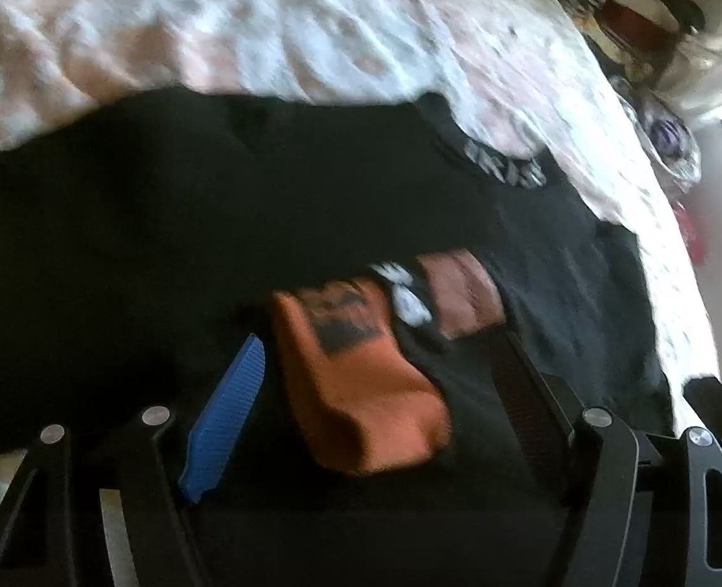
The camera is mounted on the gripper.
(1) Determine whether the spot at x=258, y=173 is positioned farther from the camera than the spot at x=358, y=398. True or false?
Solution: True
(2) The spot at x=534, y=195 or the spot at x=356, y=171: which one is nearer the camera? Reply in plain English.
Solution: Comparing how far the spot at x=534, y=195 and the spot at x=356, y=171 are from the camera, the nearer is the spot at x=356, y=171.
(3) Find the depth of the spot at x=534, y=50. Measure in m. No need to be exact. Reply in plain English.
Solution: In this image, the depth of the spot at x=534, y=50 is roughly 0.49 metres.
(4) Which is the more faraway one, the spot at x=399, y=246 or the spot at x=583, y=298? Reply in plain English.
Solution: Comparing how far the spot at x=399, y=246 and the spot at x=583, y=298 are from the camera, the farther is the spot at x=583, y=298.
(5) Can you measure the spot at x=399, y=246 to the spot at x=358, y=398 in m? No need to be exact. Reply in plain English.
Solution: The real-world distance between the spot at x=399, y=246 and the spot at x=358, y=398 is approximately 0.09 metres.
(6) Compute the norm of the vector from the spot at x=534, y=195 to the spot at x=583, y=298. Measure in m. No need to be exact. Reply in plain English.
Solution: The distance from the spot at x=534, y=195 to the spot at x=583, y=298 is 0.09 metres.
